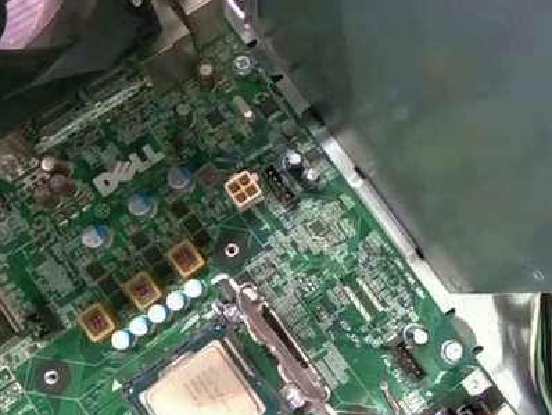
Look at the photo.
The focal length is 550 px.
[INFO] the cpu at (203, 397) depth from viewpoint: 18.6 centimetres.
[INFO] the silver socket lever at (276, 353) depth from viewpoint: 19.0 centimetres.
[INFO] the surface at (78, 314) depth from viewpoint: 19.7 centimetres.
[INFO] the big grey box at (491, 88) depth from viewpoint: 10.6 centimetres.
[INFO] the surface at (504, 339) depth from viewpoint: 20.6 centimetres.
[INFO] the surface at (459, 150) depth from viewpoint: 13.3 centimetres.
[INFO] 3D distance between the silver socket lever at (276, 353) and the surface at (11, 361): 9.2 centimetres.
